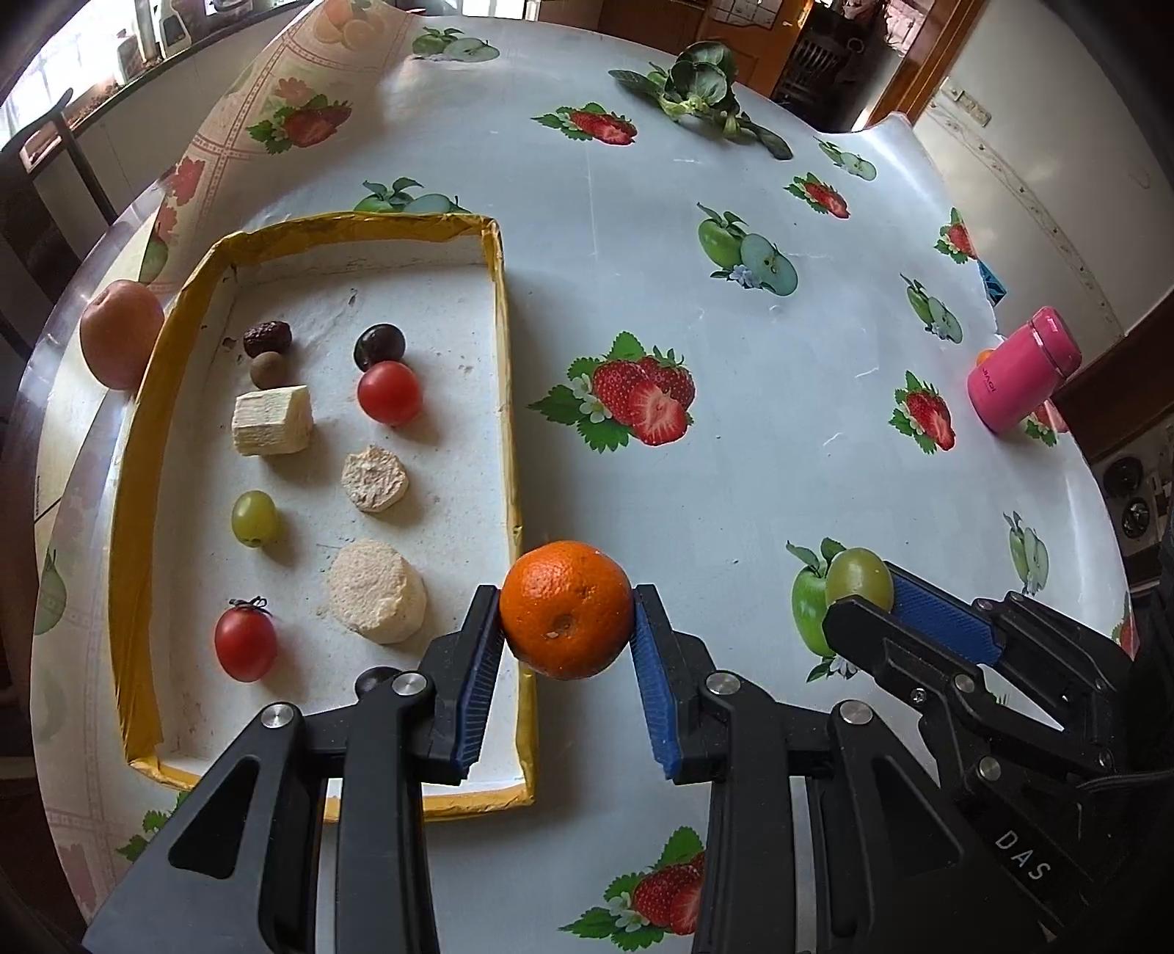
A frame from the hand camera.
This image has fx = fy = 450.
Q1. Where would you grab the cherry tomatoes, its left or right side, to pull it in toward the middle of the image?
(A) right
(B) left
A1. (A)

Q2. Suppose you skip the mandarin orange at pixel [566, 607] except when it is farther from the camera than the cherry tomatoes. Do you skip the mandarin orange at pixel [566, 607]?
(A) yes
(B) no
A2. (A)

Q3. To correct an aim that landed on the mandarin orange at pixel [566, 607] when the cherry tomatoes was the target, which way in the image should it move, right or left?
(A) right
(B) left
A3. (B)

